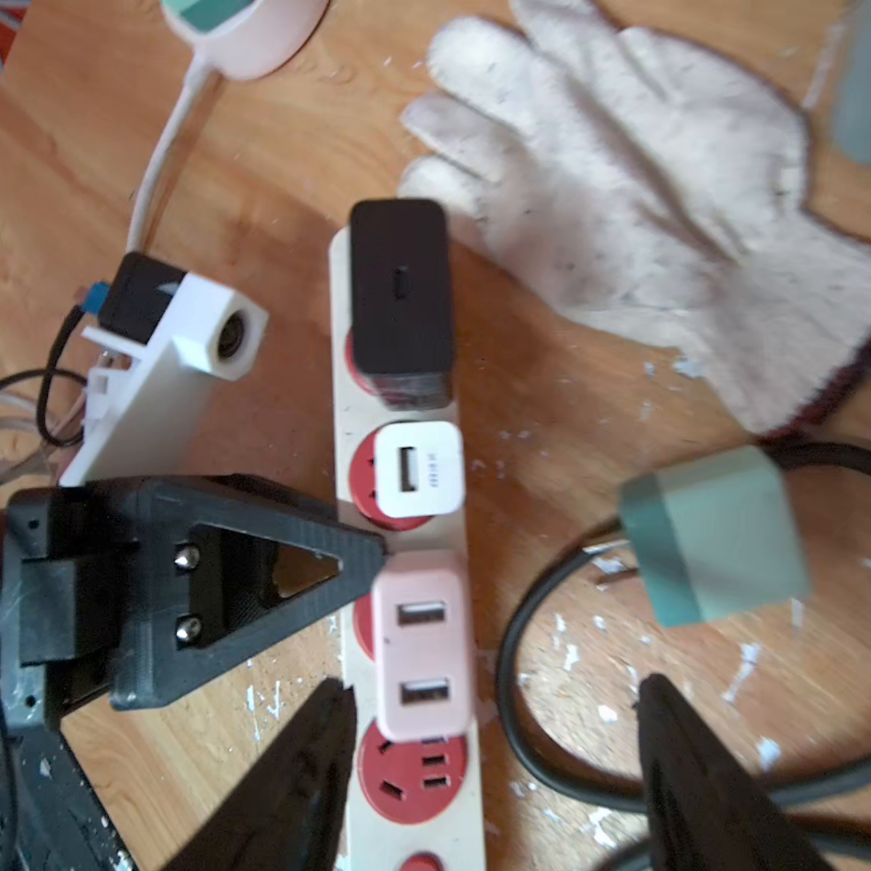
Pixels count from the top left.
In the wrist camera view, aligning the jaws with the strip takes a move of 2.7cm left and 7.6cm down.
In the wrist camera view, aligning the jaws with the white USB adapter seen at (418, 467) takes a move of 2.3cm left and 1.4cm up.
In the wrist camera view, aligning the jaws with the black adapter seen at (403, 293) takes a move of 2.6cm left and 5.9cm up.
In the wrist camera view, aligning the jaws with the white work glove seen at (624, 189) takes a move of 4.5cm right and 8.0cm up.
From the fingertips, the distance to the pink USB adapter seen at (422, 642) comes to 3.7cm.
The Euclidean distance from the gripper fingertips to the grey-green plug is 8.2cm.
